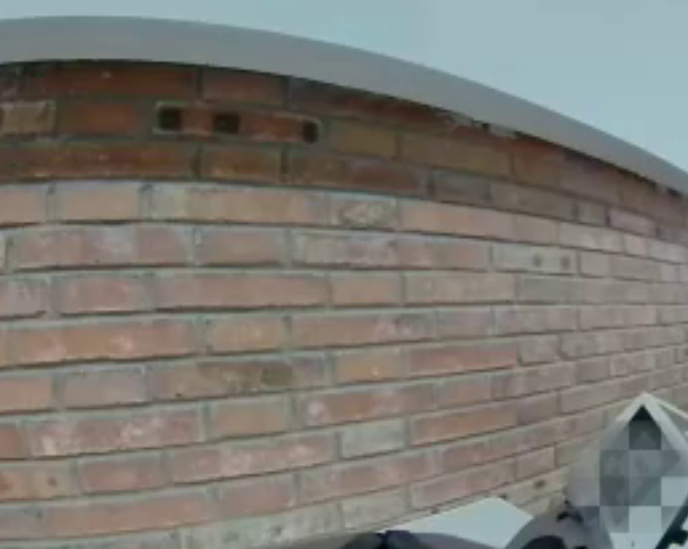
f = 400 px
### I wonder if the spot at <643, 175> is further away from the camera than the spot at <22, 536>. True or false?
True.

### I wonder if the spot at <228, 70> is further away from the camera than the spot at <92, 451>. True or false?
True.

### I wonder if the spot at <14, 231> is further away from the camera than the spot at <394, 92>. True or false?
False.

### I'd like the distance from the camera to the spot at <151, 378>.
49.9 cm.

